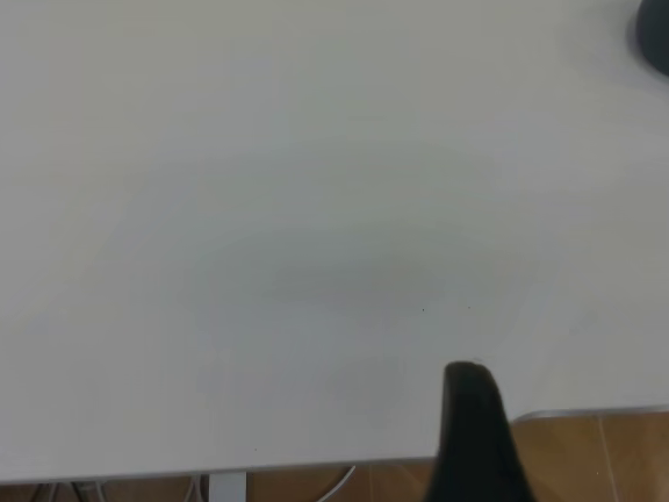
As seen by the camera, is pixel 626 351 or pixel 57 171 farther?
pixel 57 171

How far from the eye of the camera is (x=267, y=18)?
0.60m

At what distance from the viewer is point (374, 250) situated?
1.644 feet

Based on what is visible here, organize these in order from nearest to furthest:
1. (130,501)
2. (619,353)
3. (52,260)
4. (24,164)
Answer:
1. (619,353)
2. (52,260)
3. (24,164)
4. (130,501)

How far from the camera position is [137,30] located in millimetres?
593

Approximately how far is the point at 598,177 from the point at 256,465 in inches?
12.45

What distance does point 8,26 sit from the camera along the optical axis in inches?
23.59

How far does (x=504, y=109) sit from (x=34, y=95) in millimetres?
366

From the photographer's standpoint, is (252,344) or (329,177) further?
(329,177)

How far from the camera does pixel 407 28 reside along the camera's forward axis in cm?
58.7

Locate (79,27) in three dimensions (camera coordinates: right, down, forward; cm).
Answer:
(-20.9, -18.4, 59.7)

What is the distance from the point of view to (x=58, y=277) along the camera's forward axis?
0.50 meters

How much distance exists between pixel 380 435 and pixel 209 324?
0.443 ft

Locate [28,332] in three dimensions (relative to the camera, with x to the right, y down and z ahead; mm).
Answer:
(-203, 55, 483)

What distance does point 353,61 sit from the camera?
1.884 ft

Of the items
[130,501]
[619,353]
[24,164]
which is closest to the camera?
[619,353]

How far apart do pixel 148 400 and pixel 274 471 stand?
93 millimetres

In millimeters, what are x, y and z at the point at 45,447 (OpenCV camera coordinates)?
(-179, 122, 451)

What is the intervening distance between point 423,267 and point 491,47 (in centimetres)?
20.6

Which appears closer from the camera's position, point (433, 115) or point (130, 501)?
point (433, 115)

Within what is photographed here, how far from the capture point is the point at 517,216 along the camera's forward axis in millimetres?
510

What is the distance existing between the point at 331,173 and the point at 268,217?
0.191 ft

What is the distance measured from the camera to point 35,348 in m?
0.48
